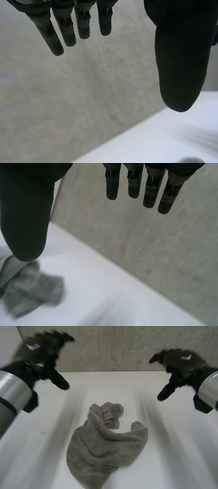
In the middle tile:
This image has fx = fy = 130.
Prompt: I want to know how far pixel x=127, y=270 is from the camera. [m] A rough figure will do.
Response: 0.74 m

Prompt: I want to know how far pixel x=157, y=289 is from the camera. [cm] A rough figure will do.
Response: 67 cm

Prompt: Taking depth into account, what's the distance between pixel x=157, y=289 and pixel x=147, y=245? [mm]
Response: 231 mm

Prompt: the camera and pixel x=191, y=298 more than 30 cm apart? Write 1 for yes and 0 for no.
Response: 1

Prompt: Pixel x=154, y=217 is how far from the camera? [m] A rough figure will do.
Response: 0.66 m

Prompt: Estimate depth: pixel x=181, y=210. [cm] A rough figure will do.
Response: 60 cm

